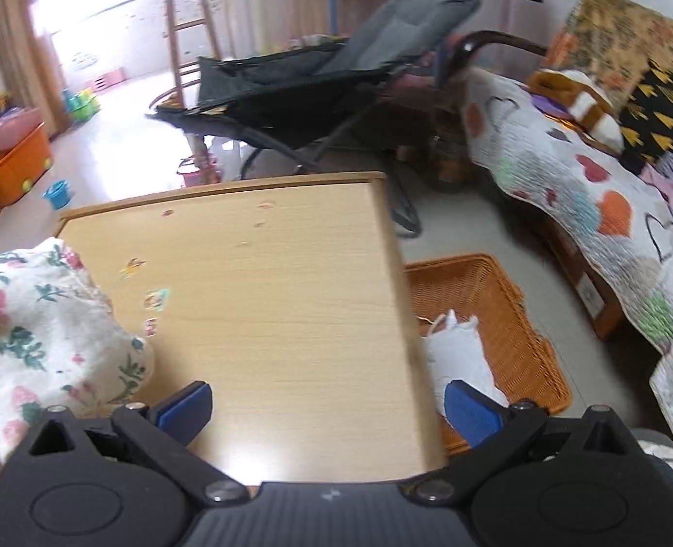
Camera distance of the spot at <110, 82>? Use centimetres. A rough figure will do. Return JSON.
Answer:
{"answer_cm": 314}
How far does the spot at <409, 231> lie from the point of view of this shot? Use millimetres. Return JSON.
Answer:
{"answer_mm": 1102}
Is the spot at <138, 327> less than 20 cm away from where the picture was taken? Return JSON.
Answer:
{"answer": false}
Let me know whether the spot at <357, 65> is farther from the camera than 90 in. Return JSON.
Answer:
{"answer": false}
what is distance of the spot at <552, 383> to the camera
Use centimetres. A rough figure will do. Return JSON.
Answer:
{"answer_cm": 55}
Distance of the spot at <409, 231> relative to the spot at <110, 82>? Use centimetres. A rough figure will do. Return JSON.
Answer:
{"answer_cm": 407}
